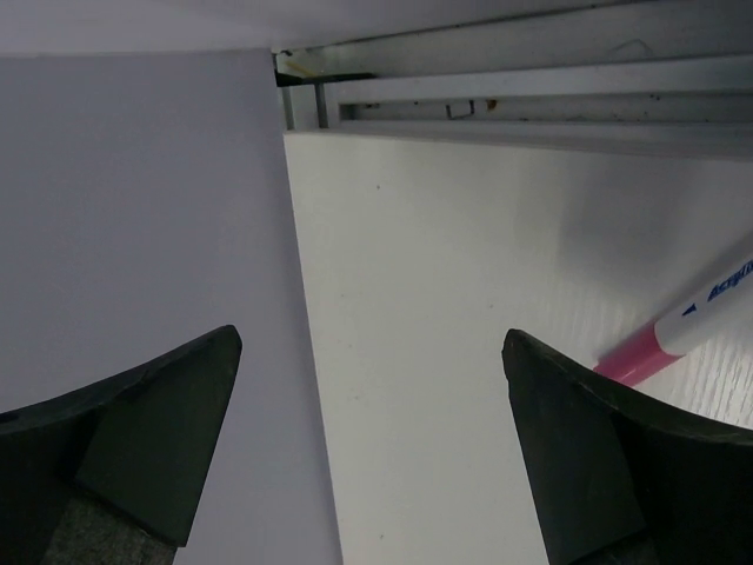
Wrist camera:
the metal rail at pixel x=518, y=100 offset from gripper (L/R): right 54 mm
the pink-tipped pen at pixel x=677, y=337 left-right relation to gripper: right
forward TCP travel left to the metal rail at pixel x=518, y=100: 81 mm
